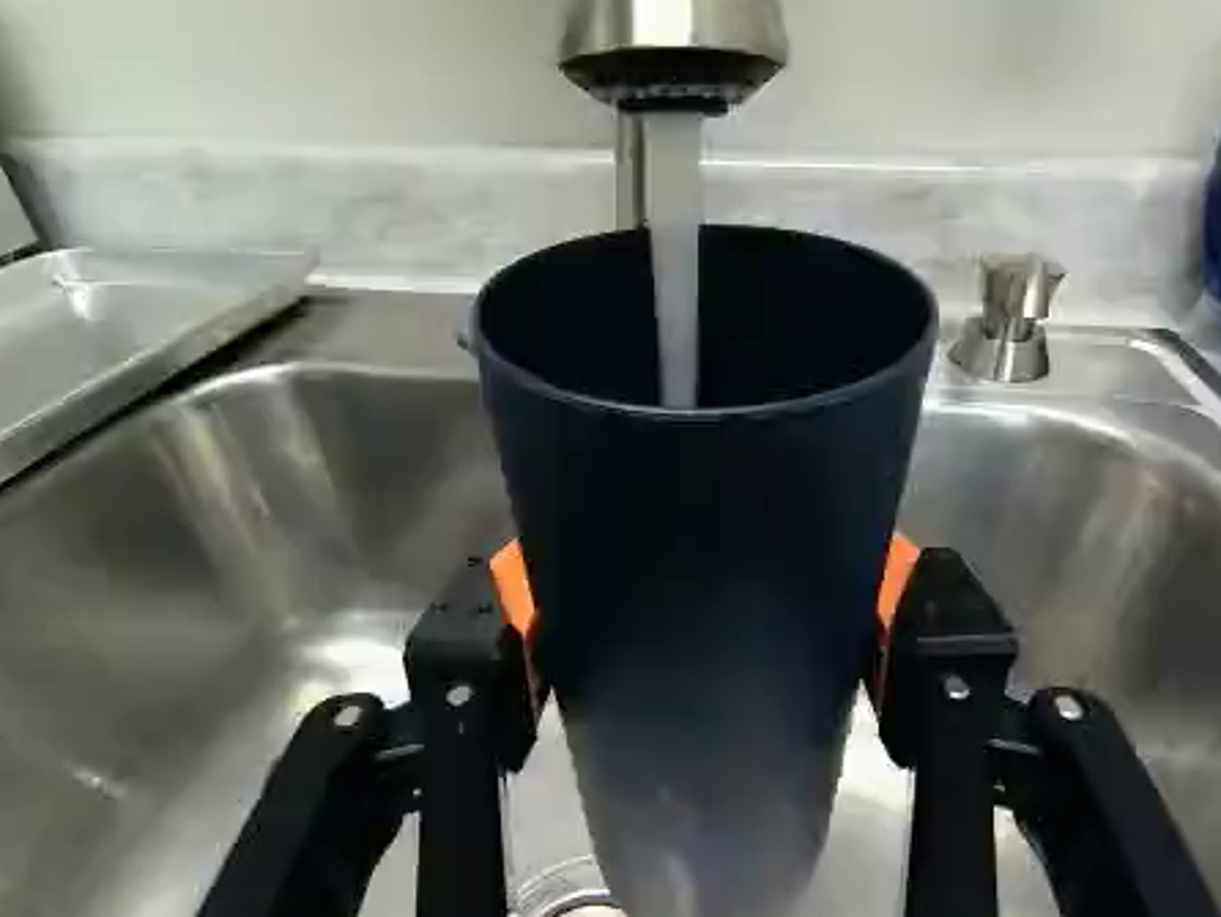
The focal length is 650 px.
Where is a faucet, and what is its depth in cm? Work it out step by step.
Location: (1000, 343)
Endpoints: (996, 378), (1016, 256)
Apparent size = sqrt((1016 - 996)^2 + (378 - 256)^2) = 124 px
Actual size ≈ 6.4 cm
Distance from the camera = focal length * actual size / apparent size = 650 * 6.4 / 124 = 33.5 cm
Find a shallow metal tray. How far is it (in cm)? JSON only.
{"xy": [88, 340], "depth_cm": 39.5}
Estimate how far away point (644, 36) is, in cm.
12.5
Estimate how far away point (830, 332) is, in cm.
14.3
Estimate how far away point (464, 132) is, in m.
0.449
